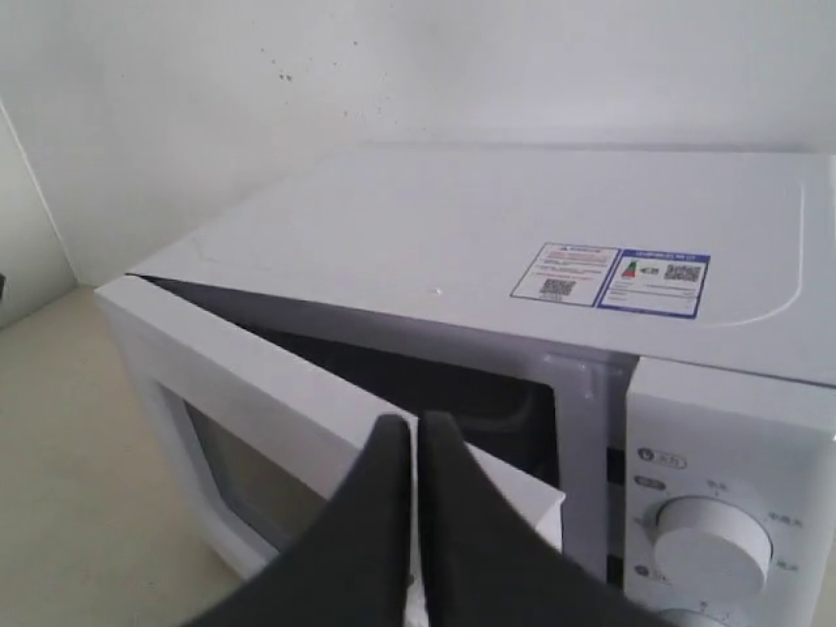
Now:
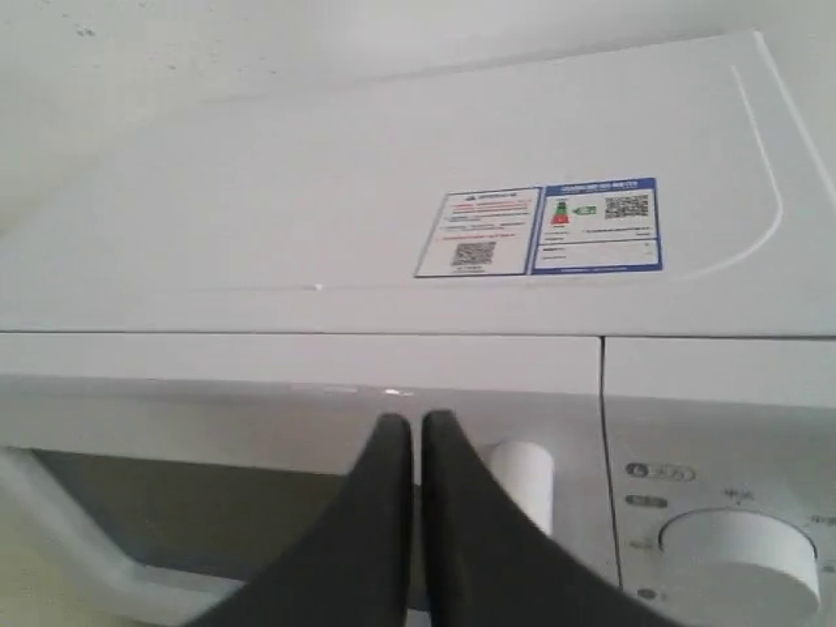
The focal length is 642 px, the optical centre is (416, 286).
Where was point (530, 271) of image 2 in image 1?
[597, 305]
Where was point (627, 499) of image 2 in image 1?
[636, 479]
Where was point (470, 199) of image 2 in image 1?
[563, 249]
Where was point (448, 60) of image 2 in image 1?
[569, 139]
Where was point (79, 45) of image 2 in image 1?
[278, 84]
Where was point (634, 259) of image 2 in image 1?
[676, 309]
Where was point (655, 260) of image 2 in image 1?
[691, 312]
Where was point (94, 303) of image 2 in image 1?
[275, 276]
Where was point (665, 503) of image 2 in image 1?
[663, 486]
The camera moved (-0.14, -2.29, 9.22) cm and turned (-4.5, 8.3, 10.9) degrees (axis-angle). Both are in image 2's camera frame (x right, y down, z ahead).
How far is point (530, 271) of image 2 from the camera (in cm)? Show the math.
In image 1: (597, 305)
Lens distortion: small
With the camera's turn undone = (597, 305) rotated by (4.5, -8.3, -10.9) degrees = (496, 230)
Disparity in y = 230 - 271 = -41 px
Pixels from centre = 230 - 286 = -56 px
Depth = (focal length * move down - pixels from centre * move ahead) / disparity = (642 * (-2.29) - (-56) * 9.22) / (-41) = (-1470.18 - (-516.32)) / (-41) = -953.86 / (-41) = 23.3 cm
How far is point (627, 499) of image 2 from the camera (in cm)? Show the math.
In image 1: (636, 479)
Lens distortion: small
With the camera's turn undone = (636, 479) rotated by (4.5, -8.3, -10.9) degrees = (559, 385)
Disparity in y = 385 - 499 = -114 px
Pixels from centre = 385 - 286 = 99 px
Depth = (focal length * move down - pixels from centre * move ahead) / disparity = (642 * (-2.29) - 99 * 9.22) / (-114) = (-1470.18 - 912.78) / (-114) = -2382.96 / (-114) = 20.9 cm
